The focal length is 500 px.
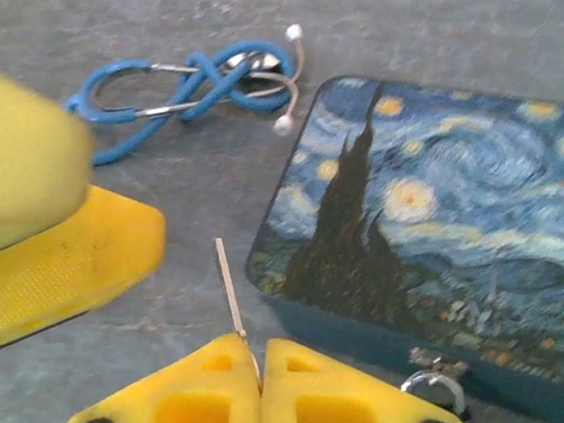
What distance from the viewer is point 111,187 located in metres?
0.35

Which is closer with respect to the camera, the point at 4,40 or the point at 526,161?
the point at 526,161

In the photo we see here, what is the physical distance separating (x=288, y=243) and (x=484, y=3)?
0.28m

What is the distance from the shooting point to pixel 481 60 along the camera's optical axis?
35.0 centimetres

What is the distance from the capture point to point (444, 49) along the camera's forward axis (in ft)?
1.19

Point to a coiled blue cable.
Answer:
(126, 93)

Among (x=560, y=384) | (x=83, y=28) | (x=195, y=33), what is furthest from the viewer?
(x=83, y=28)

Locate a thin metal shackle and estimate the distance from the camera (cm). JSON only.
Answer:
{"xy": [432, 376], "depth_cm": 21.2}

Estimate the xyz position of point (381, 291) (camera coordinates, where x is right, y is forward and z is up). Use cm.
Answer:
(4.0, 20.4, -3.2)

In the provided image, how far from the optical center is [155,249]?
12.6cm

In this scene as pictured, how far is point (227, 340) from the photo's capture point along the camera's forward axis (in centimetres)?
9.1

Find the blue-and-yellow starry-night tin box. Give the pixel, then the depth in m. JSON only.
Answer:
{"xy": [488, 208], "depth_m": 0.213}

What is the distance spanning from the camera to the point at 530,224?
8.11 inches

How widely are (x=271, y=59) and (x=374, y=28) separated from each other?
0.09 metres

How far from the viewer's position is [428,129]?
23.7cm

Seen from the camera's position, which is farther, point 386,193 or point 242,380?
point 386,193

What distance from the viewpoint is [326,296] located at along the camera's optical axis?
207 millimetres

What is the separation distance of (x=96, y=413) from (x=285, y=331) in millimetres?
212

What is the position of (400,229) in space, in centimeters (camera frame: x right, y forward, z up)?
(5.0, 21.5, -0.8)

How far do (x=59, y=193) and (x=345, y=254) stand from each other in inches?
6.23
